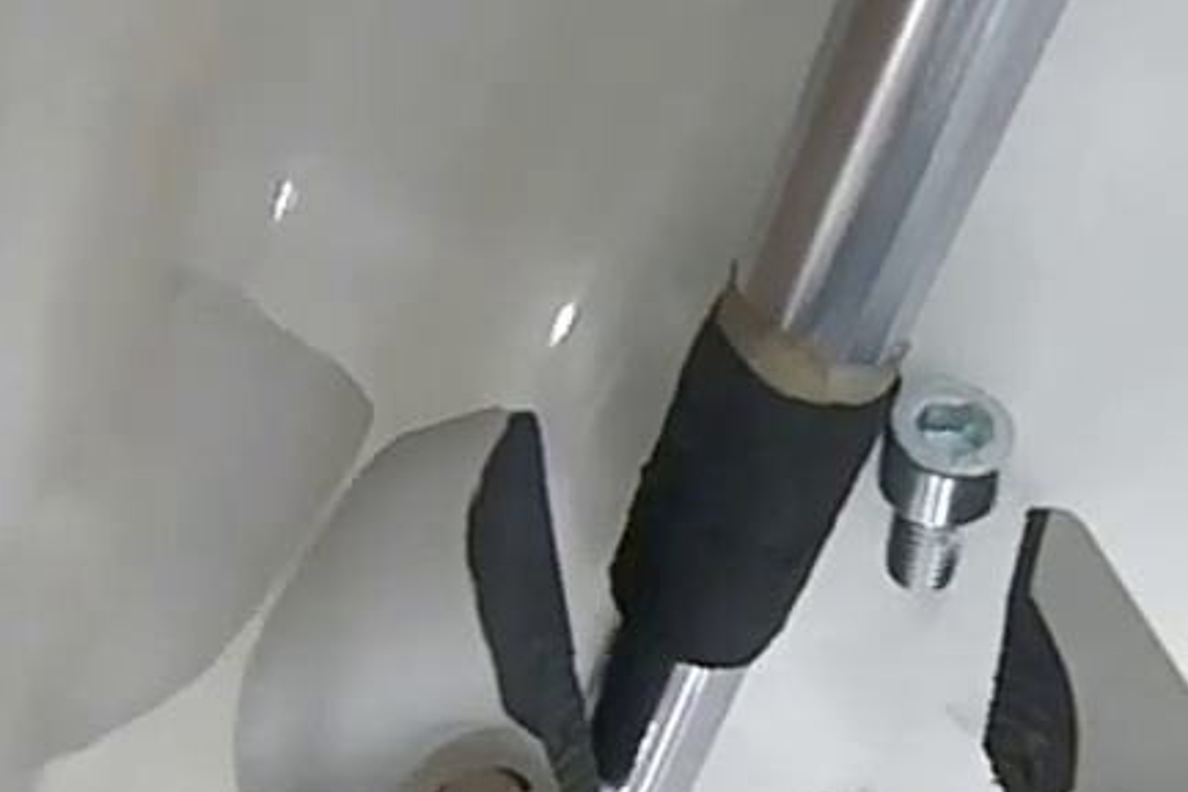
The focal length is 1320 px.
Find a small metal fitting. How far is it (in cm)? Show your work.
Location: (939, 466)
Edges: (914, 590), (960, 383)
Apparent span = √((960 − 914)² + (590 − 383)²) = 212 px
True span ≈ 2.1 cm
Distance = focal length × true span / apparent span = 1320 × 2.1 / 212 = 13.1 cm
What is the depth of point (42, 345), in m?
0.138
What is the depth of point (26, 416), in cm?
14.3
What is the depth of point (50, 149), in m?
0.124
